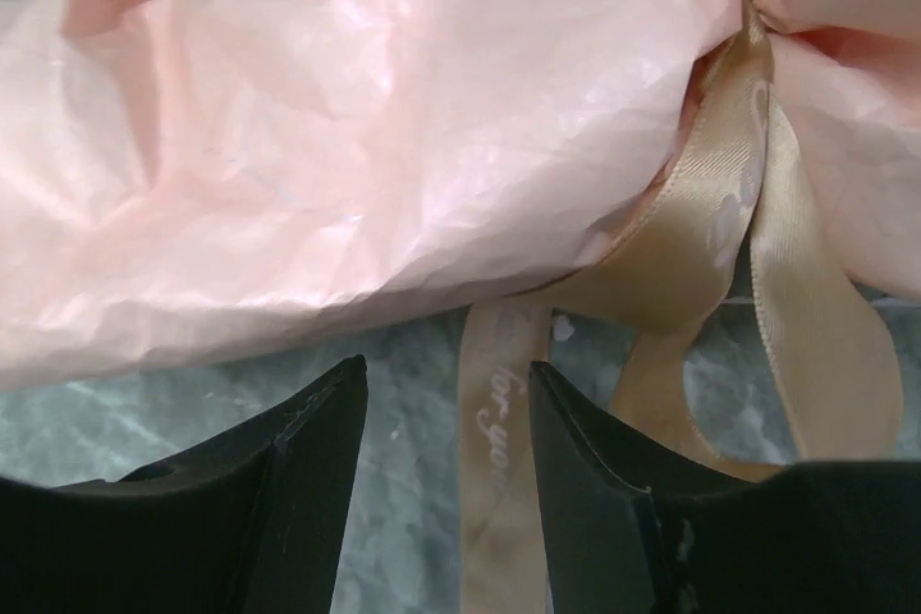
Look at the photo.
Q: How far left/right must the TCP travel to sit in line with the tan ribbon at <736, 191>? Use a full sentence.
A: The left-right offset of the tan ribbon at <736, 191> with respect to the end effector is 48 mm right.
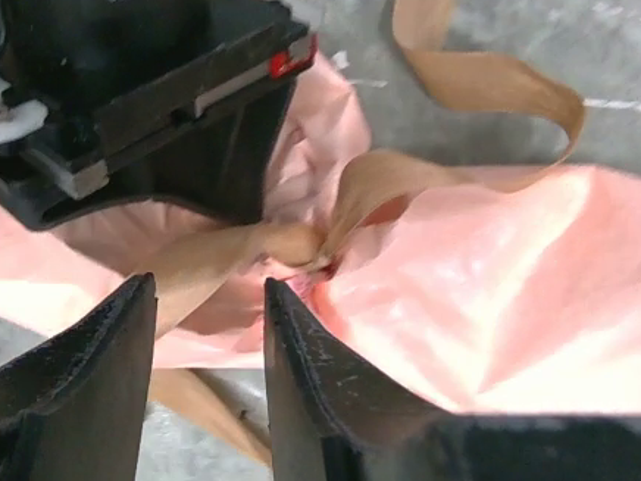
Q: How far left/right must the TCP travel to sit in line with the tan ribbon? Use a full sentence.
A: The left-right offset of the tan ribbon with respect to the end effector is 98 mm right.
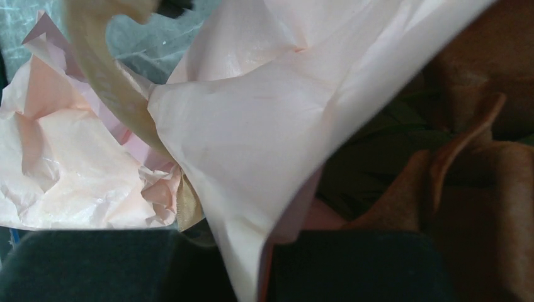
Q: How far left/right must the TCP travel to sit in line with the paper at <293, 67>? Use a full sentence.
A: The left-right offset of the paper at <293, 67> with respect to the end effector is 11 mm right.
